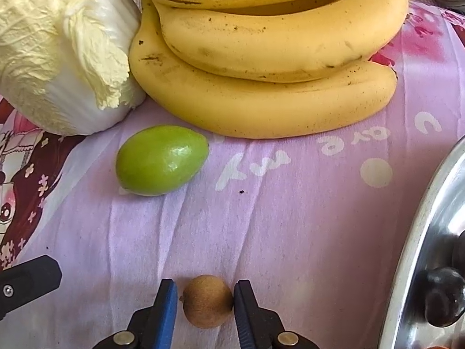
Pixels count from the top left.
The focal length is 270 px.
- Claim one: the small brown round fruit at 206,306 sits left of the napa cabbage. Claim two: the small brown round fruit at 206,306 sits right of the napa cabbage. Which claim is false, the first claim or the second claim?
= the first claim
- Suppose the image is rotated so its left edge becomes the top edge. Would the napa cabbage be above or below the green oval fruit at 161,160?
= above
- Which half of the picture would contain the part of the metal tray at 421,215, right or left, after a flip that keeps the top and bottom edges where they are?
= left
